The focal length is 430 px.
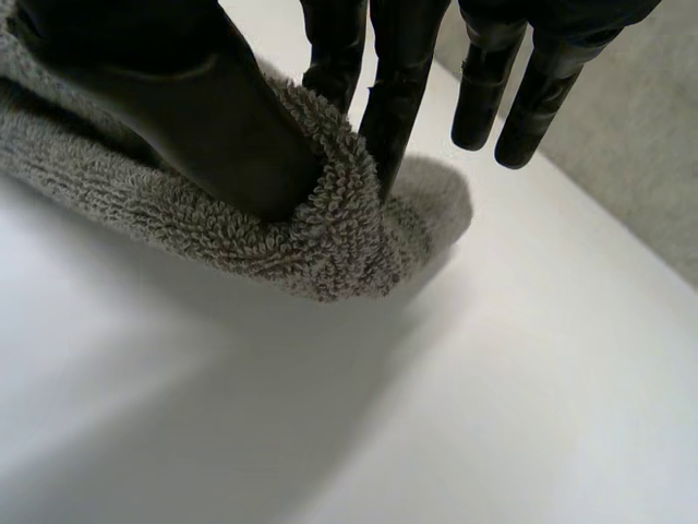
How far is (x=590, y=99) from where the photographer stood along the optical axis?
22.60 inches

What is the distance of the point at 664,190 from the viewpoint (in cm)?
55.2

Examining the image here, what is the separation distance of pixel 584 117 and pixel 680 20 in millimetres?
136

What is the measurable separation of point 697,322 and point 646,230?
0.138 metres

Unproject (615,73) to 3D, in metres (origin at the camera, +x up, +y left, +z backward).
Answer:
(0.239, -0.349, -0.550)

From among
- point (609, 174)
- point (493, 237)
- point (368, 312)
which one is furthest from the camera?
point (609, 174)

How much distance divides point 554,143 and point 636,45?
145 millimetres

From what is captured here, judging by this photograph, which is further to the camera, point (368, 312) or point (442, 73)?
point (442, 73)

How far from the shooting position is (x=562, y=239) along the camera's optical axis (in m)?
0.480

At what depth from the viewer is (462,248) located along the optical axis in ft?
1.287

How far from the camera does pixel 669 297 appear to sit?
19.84 inches

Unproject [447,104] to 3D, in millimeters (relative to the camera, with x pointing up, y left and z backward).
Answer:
(210, -139, -583)

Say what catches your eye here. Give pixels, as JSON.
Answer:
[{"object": "towel", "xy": [339, 234]}]

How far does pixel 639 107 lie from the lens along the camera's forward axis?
0.544 meters

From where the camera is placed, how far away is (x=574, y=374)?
1.168ft

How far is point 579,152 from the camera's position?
59.9 cm

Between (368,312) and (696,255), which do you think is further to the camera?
(696,255)

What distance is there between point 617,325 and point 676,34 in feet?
1.193
